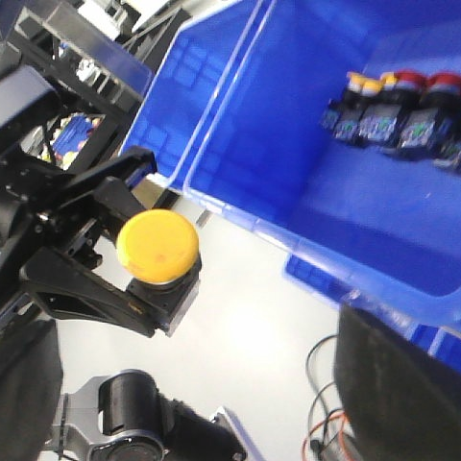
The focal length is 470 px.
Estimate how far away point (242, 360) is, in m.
1.817
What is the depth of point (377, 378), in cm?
9.3
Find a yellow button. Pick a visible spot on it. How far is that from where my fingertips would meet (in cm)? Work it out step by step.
Where the fingertips would meet: at (200, 349), depth ~ 11.7 cm
Yellow button: at (157, 242), depth ~ 21.7 cm
Forward = object depth - fingertip depth = 21.7 - 11.7 = 10.0 cm
Right of the fingertips ~ -1.7 cm
Down from the fingertips ~ -2.1 cm
Distance = sqrt(forward**2 + right**2 + down**2) = sqrt(10.0**2 + (-1.7)**2 + (-2.1)**2) = 10.4 cm
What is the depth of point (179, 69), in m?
1.048
